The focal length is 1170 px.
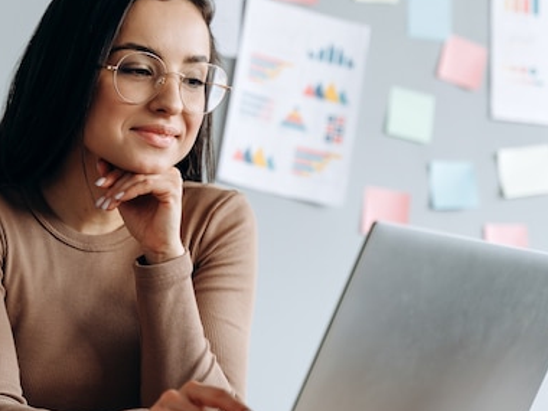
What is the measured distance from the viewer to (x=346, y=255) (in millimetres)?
2395

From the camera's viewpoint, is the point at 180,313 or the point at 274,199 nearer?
the point at 180,313

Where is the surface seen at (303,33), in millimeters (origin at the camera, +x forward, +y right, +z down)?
(2393, 60, -351)

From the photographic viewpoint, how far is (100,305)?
1459 millimetres

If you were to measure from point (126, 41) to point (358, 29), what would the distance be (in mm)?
1078

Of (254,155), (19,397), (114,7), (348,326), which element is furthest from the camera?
(254,155)

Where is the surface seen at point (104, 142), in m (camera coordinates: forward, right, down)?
(1.44, -0.21, -0.08)

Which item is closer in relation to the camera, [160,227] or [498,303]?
[498,303]

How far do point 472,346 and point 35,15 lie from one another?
4.94 feet

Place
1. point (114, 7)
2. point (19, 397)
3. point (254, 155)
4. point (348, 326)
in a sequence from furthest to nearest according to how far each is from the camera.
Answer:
point (254, 155) > point (114, 7) > point (19, 397) > point (348, 326)

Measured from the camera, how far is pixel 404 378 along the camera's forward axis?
86 cm

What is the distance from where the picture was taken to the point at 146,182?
1405 mm

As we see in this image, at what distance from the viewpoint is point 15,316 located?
142 centimetres

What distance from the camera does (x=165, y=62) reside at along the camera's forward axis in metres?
1.43

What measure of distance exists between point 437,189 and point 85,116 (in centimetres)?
118

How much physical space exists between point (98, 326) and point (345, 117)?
1.09 meters

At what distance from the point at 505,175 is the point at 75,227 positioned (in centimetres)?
127

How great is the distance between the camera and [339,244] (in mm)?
2391

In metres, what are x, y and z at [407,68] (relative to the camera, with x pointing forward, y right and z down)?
(2.48, 0.28, -0.29)

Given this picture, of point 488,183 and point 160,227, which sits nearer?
point 160,227

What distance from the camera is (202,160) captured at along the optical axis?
167 centimetres

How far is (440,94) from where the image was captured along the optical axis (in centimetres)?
249

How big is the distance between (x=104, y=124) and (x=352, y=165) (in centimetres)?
105
